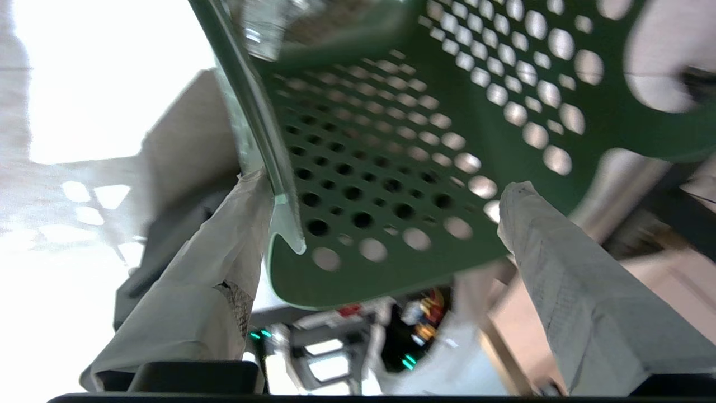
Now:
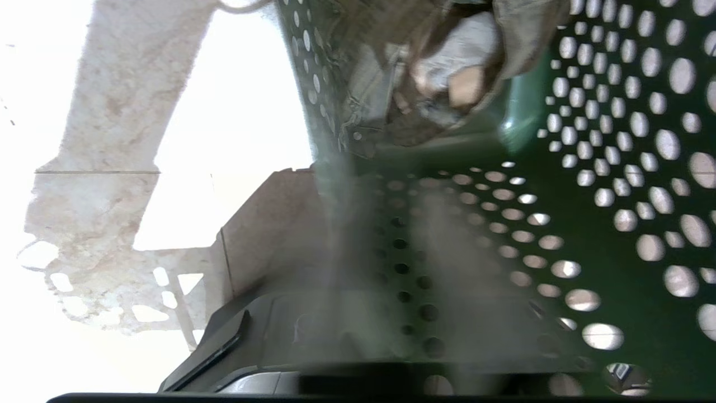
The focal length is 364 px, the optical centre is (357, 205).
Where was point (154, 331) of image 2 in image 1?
[78, 250]
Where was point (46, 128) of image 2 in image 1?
out of view
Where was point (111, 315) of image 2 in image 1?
[21, 238]
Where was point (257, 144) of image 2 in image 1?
[178, 36]
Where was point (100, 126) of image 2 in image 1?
out of view
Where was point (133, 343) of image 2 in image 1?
[54, 266]
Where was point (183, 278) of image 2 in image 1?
[102, 191]
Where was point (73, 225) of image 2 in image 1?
out of view
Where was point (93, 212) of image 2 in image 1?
out of view
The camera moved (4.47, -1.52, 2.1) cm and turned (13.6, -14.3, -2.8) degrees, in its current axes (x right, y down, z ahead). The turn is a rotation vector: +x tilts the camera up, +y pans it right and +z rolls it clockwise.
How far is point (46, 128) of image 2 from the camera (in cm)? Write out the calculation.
Match in image 1: out of view, so can't triangulate
Depth ≈ 42.7 cm
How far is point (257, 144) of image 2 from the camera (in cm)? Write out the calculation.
Match in image 1: (178, 36)
Lens distortion: small
Corrected for the turn = (178, 36) rotated by (-13.6, 14.3, 2.8) degrees = (294, 136)
Shift in x = 294 - 257 = 37 px
Pixels from centre = 294 - 357 = -63 px
Depth = (focal length × move right - pixels from centre × move ahead) / shift = (364 × 4.47 - (-63) × 2.1) / 37 = (1627.08 - (-132.3)) / 37 = 1759.38 / 37 = 47.6 cm
